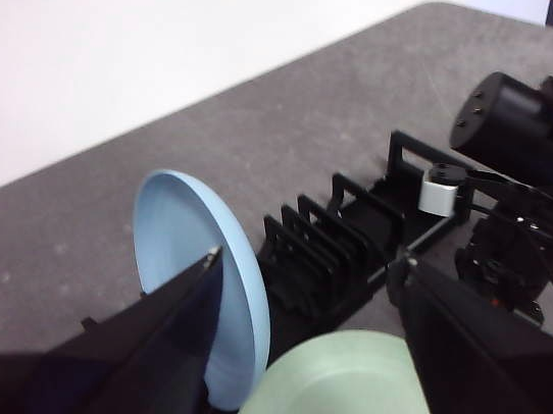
1. What's the forward offset of the rack at (353, 231) from the fingertips along the tool axis?
The remaining forward travel before the fingers are even with the rack at (353, 231) is 12.2 inches.
2. What's the forward offset of the green plate at (343, 373) from the fingertips along the tool axis?
The remaining forward travel before the fingers are even with the green plate at (343, 373) is 9.1 inches.
3. What's the forward offset of the blue plate at (181, 242) from the fingertips along the tool axis?
The remaining forward travel before the fingers are even with the blue plate at (181, 242) is 11.1 inches.
4. Need the vertical delta between the gripper's pointing axis and the green plate at (343, 373) in gripper coordinates.
In the gripper's own frame, the green plate at (343, 373)'s up/down displacement from the approach line is 10.0 inches down.
5. Sideways move to line up with the blue plate at (181, 242), please.
The arm's lateral step to align the jaws with the blue plate at (181, 242) is 4.8 inches to the left.
